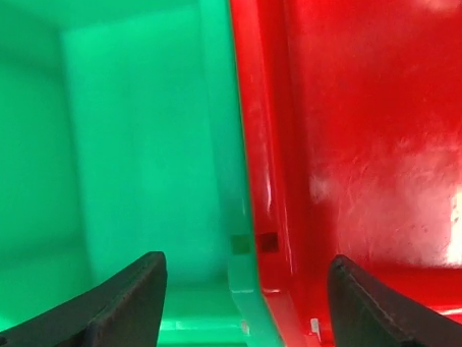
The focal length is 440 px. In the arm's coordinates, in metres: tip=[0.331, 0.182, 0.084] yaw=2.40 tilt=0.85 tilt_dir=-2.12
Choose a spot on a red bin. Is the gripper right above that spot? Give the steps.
Red bin: pixel (450, 92)
Spot straight below the gripper: (243, 263)
Offset right in the image ≈ 0.080 m
Offset up in the image ≈ 0.069 m
Image right, in the arm's axes = (cos(yaw), sin(yaw)) = (cos(2.40), sin(2.40)) = (-0.737, 0.675)
Image up, in the arm's axes = (-sin(yaw), cos(yaw)) = (-0.675, -0.737)
Move = offset right * image right + offset up * image up = 0.080 * (-0.737, 0.675) + 0.069 * (-0.675, -0.737) = (-0.106, 0.003) m
Target = tip + move = (0.331, 0.182) + (-0.106, 0.003) = (0.225, 0.185) m
Distance to move = sqrt((-0.106)^2 + 0.003^2) = 0.106 m
Lined up (within 0.02 m)? 0.106 >= 0.02, so no
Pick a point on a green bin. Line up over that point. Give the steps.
Green bin: pixel (78, 49)
Spot straight below the gripper: (243, 263)
Offset right in the image ≈ -0.105 m
Offset up in the image ≈ 0.099 m
Image right, in the arm's axes = (cos(yaw), sin(yaw)) = (cos(2.40), sin(2.40)) = (-0.737, 0.675)
Image up, in the arm's axes = (-sin(yaw), cos(yaw)) = (-0.675, -0.737)
Move = offset right * image right + offset up * image up = -0.105 * (-0.737, 0.675) + 0.099 * (-0.675, -0.737) = (0.011, -0.144) m
Target = tip + move = (0.331, 0.182) + (0.011, -0.144) = (0.342, 0.038) m
Distance to move = sqrt(0.011^2 + (-0.144)^2) = 0.144 m
Lined up to begin with (within 0.02 m)? 0.144 >= 0.02, so no
